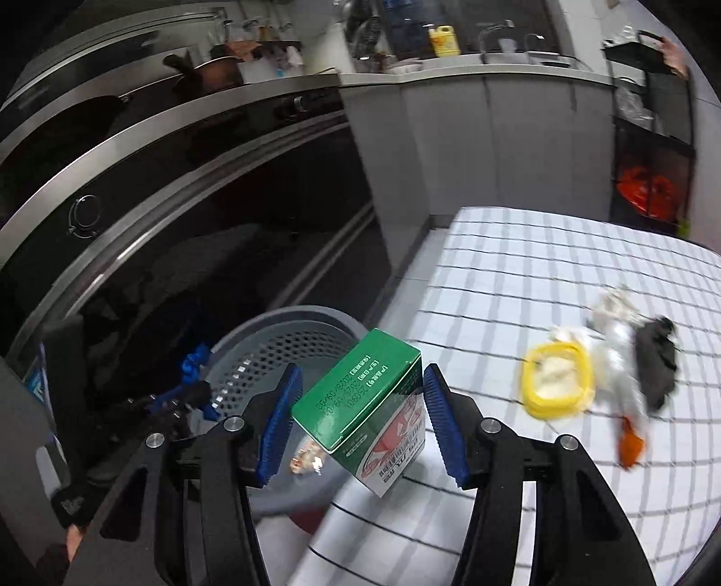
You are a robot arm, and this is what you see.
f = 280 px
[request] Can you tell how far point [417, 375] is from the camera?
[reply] Approx. 112 mm
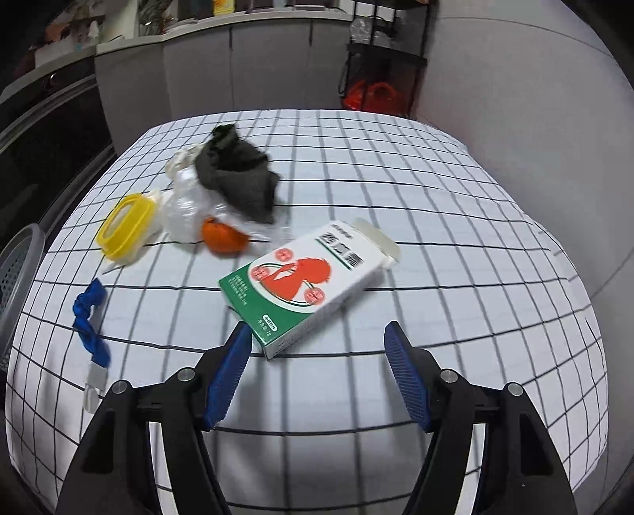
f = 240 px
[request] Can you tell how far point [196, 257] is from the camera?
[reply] Approx. 179 mm
